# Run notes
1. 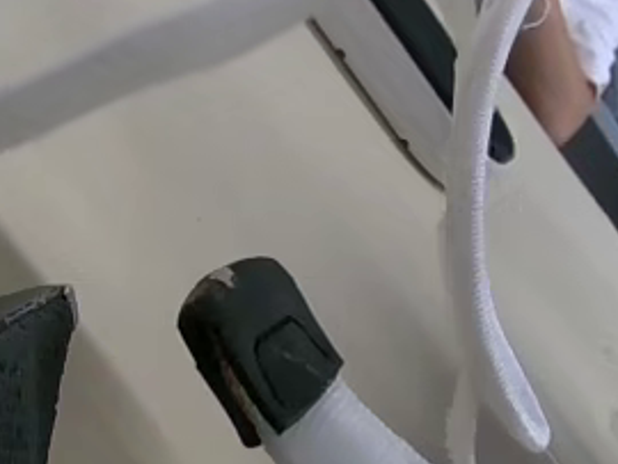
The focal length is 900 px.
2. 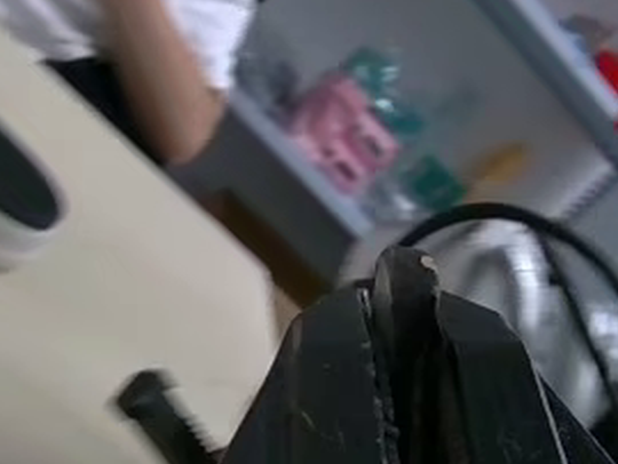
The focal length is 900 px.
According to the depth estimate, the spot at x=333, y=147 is 1.591 meters from the camera.
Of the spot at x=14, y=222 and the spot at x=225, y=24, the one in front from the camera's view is the spot at x=14, y=222.
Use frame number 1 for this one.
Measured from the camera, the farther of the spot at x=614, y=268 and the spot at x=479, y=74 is the spot at x=614, y=268.
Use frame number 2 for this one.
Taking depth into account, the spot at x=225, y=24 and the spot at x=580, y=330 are 0.892 meters apart.
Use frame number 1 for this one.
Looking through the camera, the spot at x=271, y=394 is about 0.089 meters away.
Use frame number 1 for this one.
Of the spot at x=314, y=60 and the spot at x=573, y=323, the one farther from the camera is the spot at x=573, y=323.
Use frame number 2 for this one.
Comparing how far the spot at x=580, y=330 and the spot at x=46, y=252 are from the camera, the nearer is the spot at x=580, y=330.
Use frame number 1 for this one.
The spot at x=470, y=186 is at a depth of 0.110 meters.
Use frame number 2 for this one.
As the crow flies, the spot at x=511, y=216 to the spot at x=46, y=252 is 0.242 meters.
